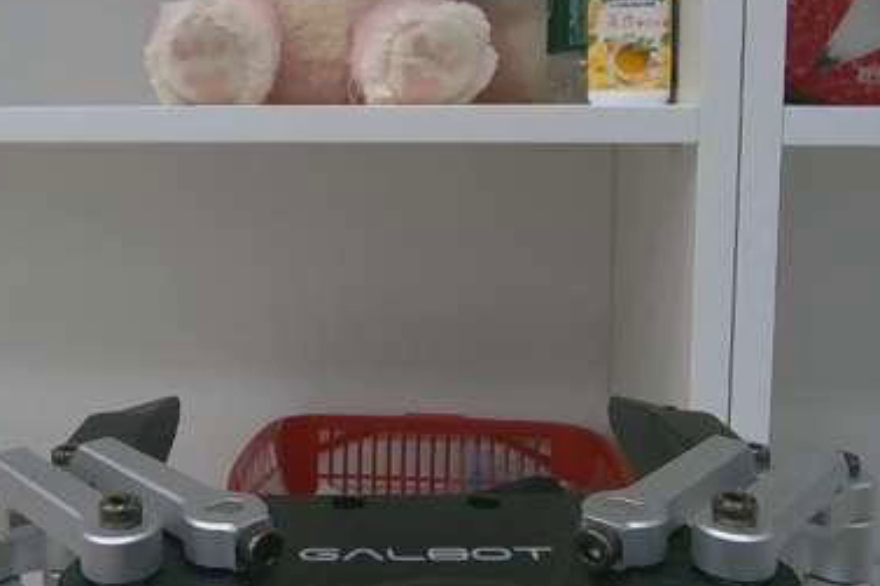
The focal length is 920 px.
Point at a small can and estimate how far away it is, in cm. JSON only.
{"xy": [633, 3], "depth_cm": 47.1}
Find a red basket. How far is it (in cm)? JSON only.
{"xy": [421, 454], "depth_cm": 69.3}
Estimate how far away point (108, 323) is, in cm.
72.9
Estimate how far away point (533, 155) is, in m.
0.678
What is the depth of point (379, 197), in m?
0.694
